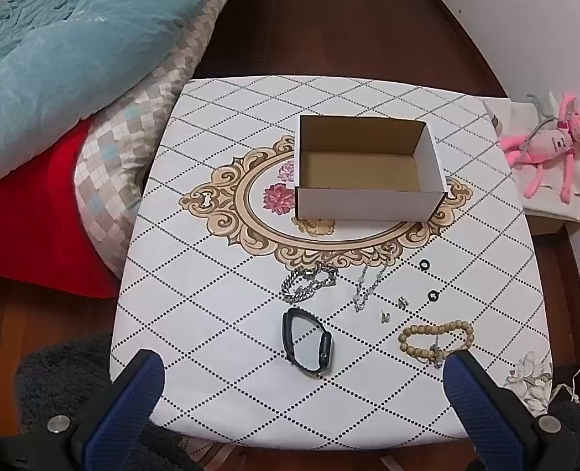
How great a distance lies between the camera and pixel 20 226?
1.547 ft

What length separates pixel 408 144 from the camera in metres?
0.45

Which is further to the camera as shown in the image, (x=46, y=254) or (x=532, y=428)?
(x=46, y=254)

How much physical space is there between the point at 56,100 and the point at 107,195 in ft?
0.57

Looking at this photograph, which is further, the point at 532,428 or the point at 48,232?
the point at 48,232

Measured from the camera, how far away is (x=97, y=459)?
60 millimetres

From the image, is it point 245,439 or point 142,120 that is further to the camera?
point 142,120

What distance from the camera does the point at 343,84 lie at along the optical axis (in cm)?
55.0

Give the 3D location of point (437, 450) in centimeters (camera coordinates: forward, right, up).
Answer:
(63.6, 35.0, -51.1)

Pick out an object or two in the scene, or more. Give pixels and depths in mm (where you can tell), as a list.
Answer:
- worktop [244, 221]: 430 mm
- black wristband [308, 342]: 359 mm
- silver chain-link bracelet [308, 282]
- thin silver necklace [369, 280]

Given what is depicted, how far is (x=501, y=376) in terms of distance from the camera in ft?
1.07

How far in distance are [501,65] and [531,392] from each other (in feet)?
4.34

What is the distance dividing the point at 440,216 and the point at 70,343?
0.52 meters

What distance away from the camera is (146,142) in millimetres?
525

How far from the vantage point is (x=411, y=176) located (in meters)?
0.45

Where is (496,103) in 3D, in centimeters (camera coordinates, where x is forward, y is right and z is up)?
(85.6, 63.3, 42.1)

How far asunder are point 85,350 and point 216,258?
0.21m

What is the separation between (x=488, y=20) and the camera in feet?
3.58
